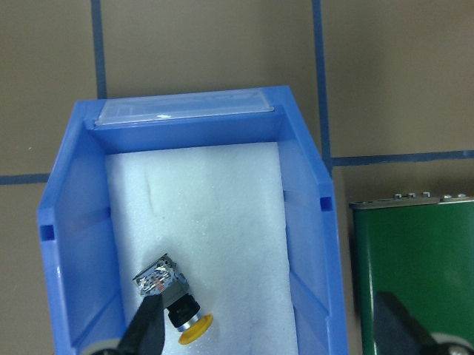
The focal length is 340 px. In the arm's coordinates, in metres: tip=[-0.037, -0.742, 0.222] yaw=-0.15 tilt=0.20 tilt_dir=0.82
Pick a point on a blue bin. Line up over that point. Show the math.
Blue bin: at (75, 222)
Where the gripper would land: (233, 245)
Gap right in the picture ≈ -0.125 m
Gap up in the picture ≈ 0.033 m
Picture right, in the arm's axes = (cos(yaw), sin(yaw)) = (cos(-0.15), sin(-0.15)) = (0.989, -0.149)
Picture up, in the arm's axes = (-sin(yaw), cos(yaw)) = (0.149, 0.989)
Move = gap right × picture right + gap up × picture up = -0.125 × (0.989, -0.149) + 0.033 × (0.149, 0.989) = (-0.119, 0.051) m
Target = tip + move = (-0.037, -0.742) + (-0.119, 0.051) = (-0.156, -0.691) m
Distance to move = √((-0.119)² + 0.051²) = 0.129 m
Lined up before moving (within 0.02 m)? 0.129 ≥ 0.02, so no
